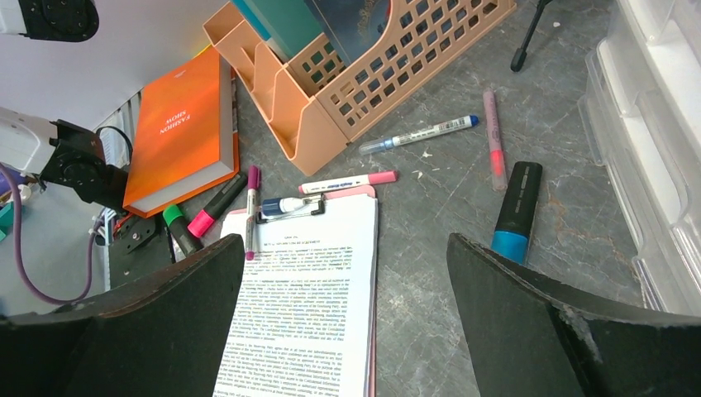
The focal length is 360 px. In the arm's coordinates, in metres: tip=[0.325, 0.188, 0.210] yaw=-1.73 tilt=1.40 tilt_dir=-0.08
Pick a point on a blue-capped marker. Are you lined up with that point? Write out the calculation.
Blue-capped marker: at (514, 222)
Going straight down, the gripper lands at: (439, 319)
Gap right in the picture ≈ 0.077 m
Gap up in the picture ≈ 0.071 m
Picture right, in the arm's axes = (cos(yaw), sin(yaw)) = (cos(-1.73), sin(-1.73)) = (-0.159, -0.987)
Picture up, in the arm's axes = (-sin(yaw), cos(yaw)) = (0.987, -0.159)
Move = gap right × picture right + gap up × picture up = 0.077 × (-0.159, -0.987) + 0.071 × (0.987, -0.159) = (0.058, -0.087) m
Target = tip + move = (0.325, 0.188) + (0.058, -0.087) = (0.383, 0.101) m
Distance to move = √(0.058² + (-0.087)²) = 0.105 m
Lined up (within 0.02 m)? 0.105 ≥ 0.02, so no
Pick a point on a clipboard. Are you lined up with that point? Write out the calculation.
Clipboard: at (356, 190)
Going straight down, the gripper lands at: (439, 319)
Gap right in the picture ≈ -0.076 m
Gap up in the picture ≈ 0.145 m
Picture right, in the arm's axes = (cos(yaw), sin(yaw)) = (cos(-1.73), sin(-1.73)) = (-0.159, -0.987)
Picture up, in the arm's axes = (-sin(yaw), cos(yaw)) = (0.987, -0.159)
Move = gap right × picture right + gap up × picture up = -0.076 × (-0.159, -0.987) + 0.145 × (0.987, -0.159) = (0.155, 0.052) m
Target = tip + move = (0.325, 0.188) + (0.155, 0.052) = (0.480, 0.240) m
Distance to move = √(0.155² + 0.052²) = 0.163 m
Lined up (within 0.02 m)? 0.163 ≥ 0.02, so no
